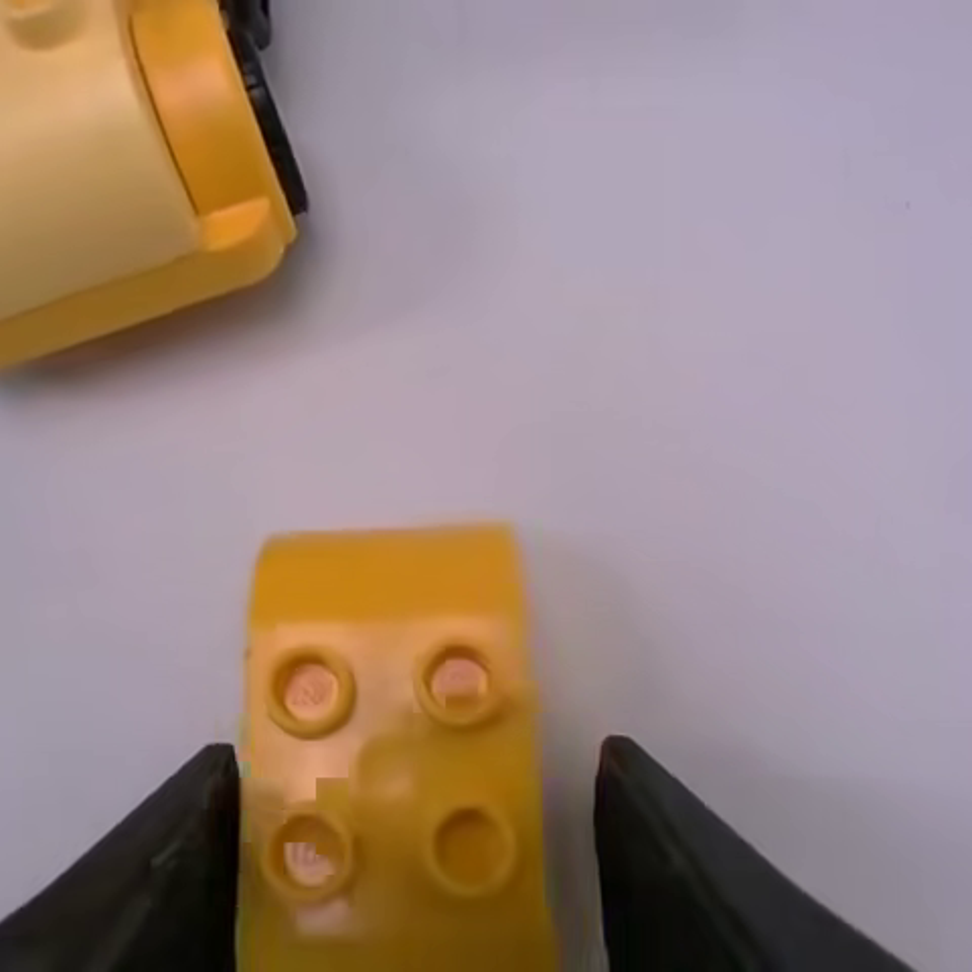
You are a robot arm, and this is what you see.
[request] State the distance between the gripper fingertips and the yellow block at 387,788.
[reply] The fingertips are 0.6 in from the yellow block at 387,788.
